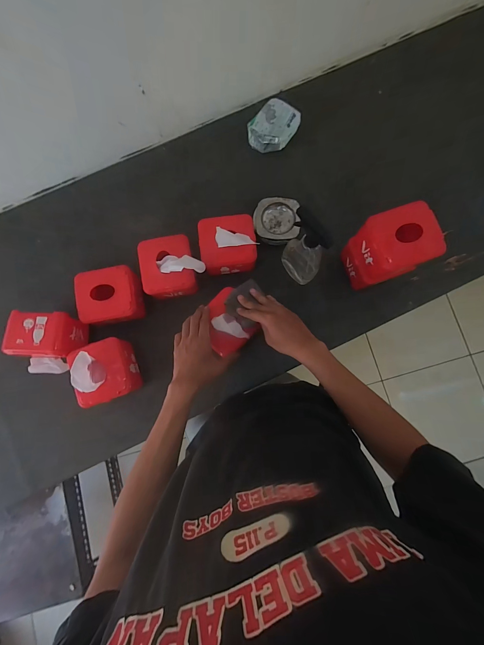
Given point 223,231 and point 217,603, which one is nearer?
point 217,603

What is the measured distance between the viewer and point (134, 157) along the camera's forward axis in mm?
719

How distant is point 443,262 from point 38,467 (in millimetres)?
1126

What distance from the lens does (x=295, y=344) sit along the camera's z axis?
0.490 m

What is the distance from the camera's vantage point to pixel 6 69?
55.4 cm

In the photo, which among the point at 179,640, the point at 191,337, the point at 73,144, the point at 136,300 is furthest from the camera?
the point at 73,144

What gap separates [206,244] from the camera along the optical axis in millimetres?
603

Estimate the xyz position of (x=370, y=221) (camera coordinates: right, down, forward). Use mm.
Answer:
(257, -203, 537)

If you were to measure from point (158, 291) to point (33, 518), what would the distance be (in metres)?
0.983

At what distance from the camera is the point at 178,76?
64.5 cm

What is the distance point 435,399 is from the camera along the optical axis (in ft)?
4.887

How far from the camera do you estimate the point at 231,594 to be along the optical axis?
0.629 ft

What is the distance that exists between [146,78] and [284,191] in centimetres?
41.6

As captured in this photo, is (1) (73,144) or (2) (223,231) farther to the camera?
(1) (73,144)

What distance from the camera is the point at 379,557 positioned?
0.632 feet

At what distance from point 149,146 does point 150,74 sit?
0.151 meters

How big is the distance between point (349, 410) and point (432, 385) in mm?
1390

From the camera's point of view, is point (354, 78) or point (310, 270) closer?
point (310, 270)

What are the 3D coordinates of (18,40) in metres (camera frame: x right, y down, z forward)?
(-0.444, -0.560, 0.534)

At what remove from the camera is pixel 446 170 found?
0.765m

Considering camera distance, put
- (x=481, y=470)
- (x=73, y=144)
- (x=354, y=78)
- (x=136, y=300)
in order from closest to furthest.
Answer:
1. (x=136, y=300)
2. (x=73, y=144)
3. (x=354, y=78)
4. (x=481, y=470)

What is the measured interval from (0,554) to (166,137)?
147.3cm

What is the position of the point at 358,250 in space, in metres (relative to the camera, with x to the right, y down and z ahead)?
(0.251, -0.156, 0.581)
